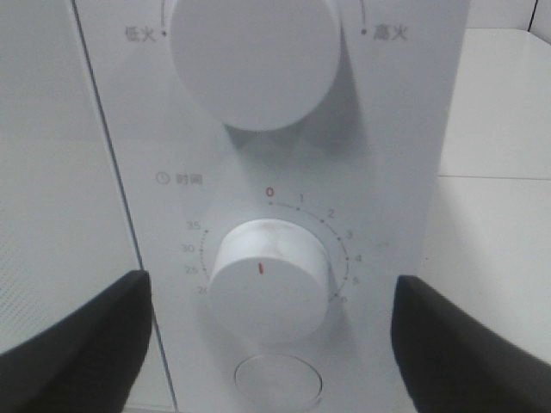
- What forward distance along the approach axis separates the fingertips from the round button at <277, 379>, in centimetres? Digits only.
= 3.1
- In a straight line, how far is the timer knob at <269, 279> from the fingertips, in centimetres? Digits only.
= 0.7
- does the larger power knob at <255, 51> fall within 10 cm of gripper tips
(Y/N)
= Y
